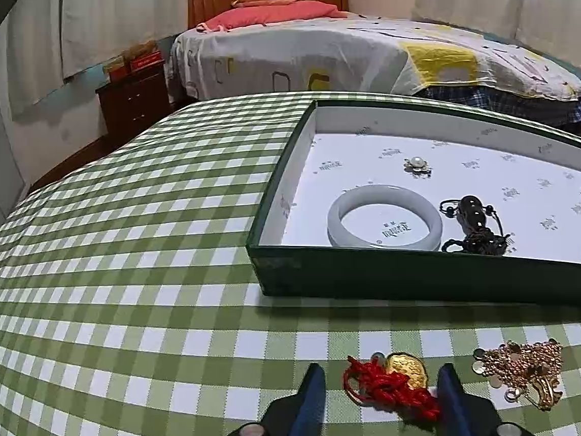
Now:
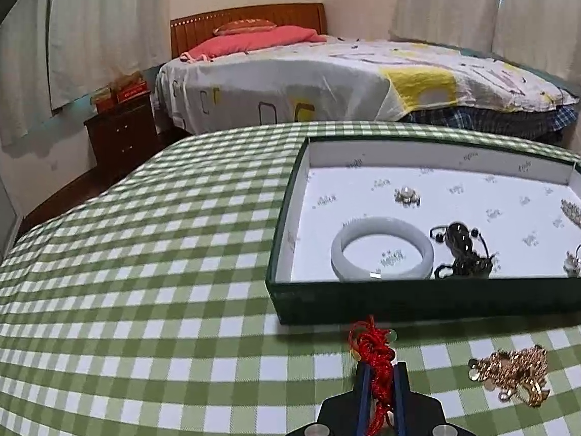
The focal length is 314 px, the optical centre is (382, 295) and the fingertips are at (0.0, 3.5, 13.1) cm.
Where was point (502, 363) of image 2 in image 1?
[512, 357]
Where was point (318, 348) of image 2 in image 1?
[303, 325]
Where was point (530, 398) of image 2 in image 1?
[540, 400]
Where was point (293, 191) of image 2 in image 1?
[292, 154]
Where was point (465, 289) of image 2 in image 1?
[475, 269]
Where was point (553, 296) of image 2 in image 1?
[571, 286]
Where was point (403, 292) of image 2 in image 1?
[404, 266]
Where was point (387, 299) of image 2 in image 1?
[385, 273]
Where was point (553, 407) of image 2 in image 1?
[564, 412]
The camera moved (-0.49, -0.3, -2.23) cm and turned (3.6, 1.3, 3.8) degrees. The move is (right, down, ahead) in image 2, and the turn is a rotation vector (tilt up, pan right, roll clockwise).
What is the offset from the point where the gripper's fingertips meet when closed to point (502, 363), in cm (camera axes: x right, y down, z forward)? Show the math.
Same point in image 1: (512, 357)
Lens distortion: small
With the camera's turn undone = (512, 357) rotated by (-3.6, -1.3, -3.8) degrees = (510, 368)
Shift in x = 510 - 502 = 8 px, too small to triangulate
Depth ≈ 16.1 cm
Right of the camera ≈ 6.6 cm
Down from the camera ≈ 3.8 cm
Offset = (right, down, depth) - fingertips = (6.6, 3.8, 16.1) - (0.0, 3.5, 13.1) = (6.6, 0.3, 3.0) cm
Would closing now pinch that exact spot? no
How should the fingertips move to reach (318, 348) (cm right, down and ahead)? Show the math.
Same point in image 1: (303, 325)
Lens distortion: small
With the camera's turn undone = (303, 325) rotated by (-3.6, -1.3, -3.8) degrees = (298, 351)
Shift in x = 298 - 318 = -20 px
Pixels from centre = 298 - 382 = -84 px
Depth = (focal length · move right - pixels from centre · move ahead) / shift = (314 · (-0.49) - (-84) · (-2.23)) / (-20) = (-153.86 - 187.32) / (-20) = -341.18 / (-20) = 17.1 cm
Right of the camera ≈ -3.6 cm
Down from the camera ≈ 3.0 cm
Offset = (right, down, depth) - fingertips = (-3.6, 3.0, 17.1) - (0.0, 3.5, 13.1) = (-3.6, -0.5, 4.0) cm
Would closing now pinch that exact spot? no
